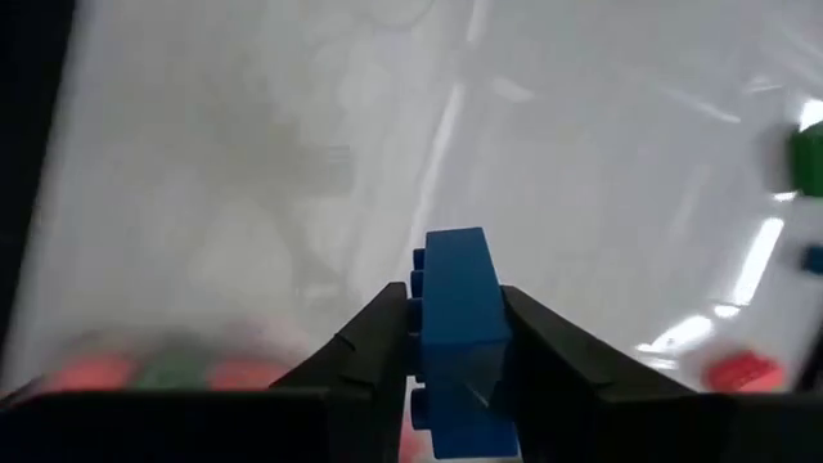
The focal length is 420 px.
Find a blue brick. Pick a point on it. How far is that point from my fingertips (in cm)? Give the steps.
Where the fingertips would meet: pixel (452, 303), depth ~ 10.9 cm
Blue brick: pixel (457, 323), depth ~ 8.4 cm
Forward = object depth - fingertip depth = 8.4 - 10.9 = -2.5 cm
Right of the fingertips ~ -0.1 cm
Down from the fingertips ~ 0.0 cm
Distance = sqrt(forward**2 + right**2 + down**2) = sqrt((-2.5)**2 + (-0.1)**2 + 0.0**2) = 2.5 cm
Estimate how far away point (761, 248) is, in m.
0.41
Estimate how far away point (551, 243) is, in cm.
32.9
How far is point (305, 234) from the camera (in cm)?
27.0
